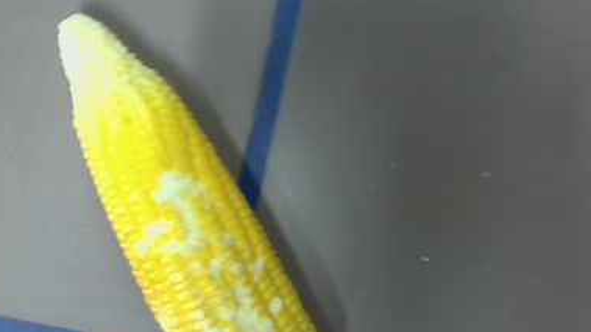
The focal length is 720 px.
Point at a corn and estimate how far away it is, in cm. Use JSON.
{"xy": [212, 279], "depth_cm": 26.0}
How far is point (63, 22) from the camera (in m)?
0.282
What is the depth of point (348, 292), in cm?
31.1
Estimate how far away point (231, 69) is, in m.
0.302
